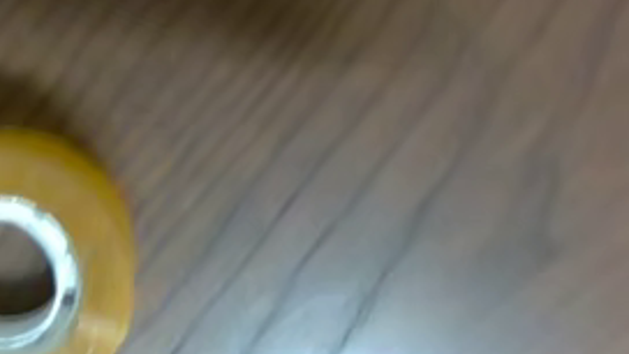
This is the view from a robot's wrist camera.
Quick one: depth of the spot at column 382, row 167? 164 mm
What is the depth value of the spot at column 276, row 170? 159 mm
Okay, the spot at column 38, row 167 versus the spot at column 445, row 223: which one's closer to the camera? the spot at column 38, row 167
